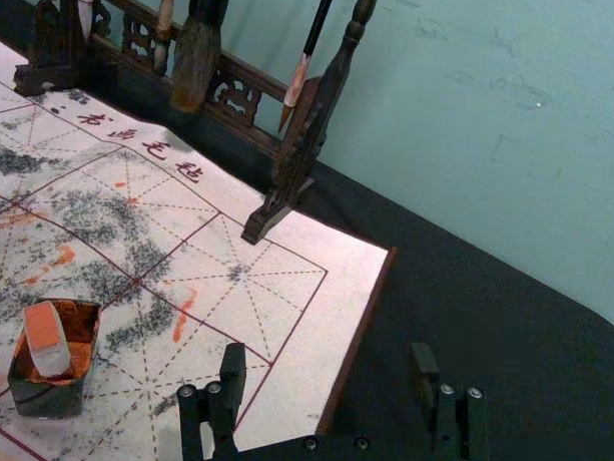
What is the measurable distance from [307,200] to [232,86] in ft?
0.402

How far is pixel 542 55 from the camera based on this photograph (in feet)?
1.090

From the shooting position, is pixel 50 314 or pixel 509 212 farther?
pixel 509 212

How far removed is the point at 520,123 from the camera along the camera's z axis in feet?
1.183

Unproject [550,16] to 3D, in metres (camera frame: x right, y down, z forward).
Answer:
(0.199, -0.175, 0.319)

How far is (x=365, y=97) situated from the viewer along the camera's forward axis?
1.310 ft

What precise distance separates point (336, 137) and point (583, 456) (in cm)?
34.1

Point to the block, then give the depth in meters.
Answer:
(46,337), 0.144 meters

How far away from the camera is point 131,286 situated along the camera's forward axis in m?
0.245

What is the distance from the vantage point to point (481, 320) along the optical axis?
33.7 centimetres

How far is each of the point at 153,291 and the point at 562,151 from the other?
14.46 inches

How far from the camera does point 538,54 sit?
33.3 centimetres

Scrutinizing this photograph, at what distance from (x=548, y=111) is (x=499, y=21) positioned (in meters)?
0.090

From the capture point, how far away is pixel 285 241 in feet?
1.070

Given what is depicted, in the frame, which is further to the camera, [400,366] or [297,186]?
[297,186]

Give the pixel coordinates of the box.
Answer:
[54, 399]

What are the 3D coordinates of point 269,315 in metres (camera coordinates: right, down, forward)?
(-0.025, 0.057, 0.265)

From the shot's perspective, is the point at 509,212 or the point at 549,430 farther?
the point at 509,212

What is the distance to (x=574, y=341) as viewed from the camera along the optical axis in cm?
36.1
